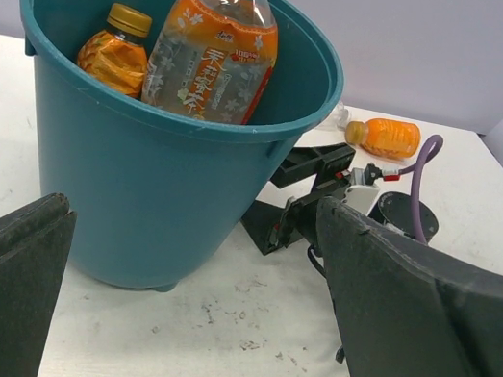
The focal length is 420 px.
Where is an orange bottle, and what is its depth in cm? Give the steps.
Position in the image: (388, 137)
Edges: (379, 156), (385, 119)
Size in pixels = √((385 - 379)² + (156 - 119)²) = 37 px
Physical size ≈ 6.5 cm
Distance = focal length × physical size / size in pixels = 420 × 6.5 / 37 = 73.8 cm
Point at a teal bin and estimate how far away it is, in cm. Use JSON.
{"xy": [162, 174], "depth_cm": 27.3}
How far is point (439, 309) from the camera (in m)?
0.070
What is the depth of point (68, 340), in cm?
39.0
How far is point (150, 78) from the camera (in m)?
0.381
